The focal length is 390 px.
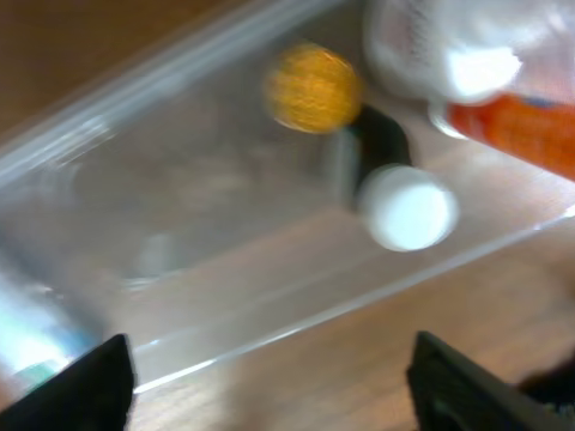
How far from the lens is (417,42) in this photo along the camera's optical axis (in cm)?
15.9

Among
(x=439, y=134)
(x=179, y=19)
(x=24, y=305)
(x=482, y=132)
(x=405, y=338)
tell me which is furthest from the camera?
(x=405, y=338)

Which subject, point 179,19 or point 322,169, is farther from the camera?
point 322,169

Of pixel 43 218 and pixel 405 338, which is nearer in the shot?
pixel 43 218

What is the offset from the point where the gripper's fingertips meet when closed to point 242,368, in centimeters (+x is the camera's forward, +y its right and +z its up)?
(22.9, -3.4, -9.4)

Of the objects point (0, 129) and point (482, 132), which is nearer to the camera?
point (482, 132)

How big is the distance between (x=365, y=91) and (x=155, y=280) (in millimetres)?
200

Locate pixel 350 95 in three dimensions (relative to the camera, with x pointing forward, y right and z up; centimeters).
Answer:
(18.8, 3.0, 5.8)

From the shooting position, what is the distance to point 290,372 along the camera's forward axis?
0.33 m

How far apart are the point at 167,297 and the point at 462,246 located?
8.83 inches

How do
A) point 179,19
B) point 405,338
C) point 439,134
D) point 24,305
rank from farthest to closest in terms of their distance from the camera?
point 405,338 > point 24,305 > point 439,134 > point 179,19

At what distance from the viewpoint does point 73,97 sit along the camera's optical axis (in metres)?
0.24

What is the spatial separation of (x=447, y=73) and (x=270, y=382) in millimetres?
279

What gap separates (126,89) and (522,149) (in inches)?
8.57

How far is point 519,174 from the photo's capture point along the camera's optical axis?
268mm

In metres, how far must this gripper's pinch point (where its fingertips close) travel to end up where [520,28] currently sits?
0.13

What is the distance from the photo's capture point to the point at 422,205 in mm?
148

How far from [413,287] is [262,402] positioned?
0.544ft

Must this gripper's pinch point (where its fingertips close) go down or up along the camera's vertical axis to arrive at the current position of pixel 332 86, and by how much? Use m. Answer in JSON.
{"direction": "up", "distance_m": 0.095}

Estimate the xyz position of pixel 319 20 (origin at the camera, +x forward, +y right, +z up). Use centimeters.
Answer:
(22.7, 1.8, 11.4)

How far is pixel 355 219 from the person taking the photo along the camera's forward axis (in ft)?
0.91

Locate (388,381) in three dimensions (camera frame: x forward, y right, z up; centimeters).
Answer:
(33.6, 8.7, -14.3)

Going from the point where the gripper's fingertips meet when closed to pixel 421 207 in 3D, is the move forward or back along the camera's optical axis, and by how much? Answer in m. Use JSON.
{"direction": "forward", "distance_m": 0.054}

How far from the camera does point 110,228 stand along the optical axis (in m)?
0.27

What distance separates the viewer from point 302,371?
0.33 metres

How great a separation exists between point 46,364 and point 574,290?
15.92 inches

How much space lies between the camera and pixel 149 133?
0.25m
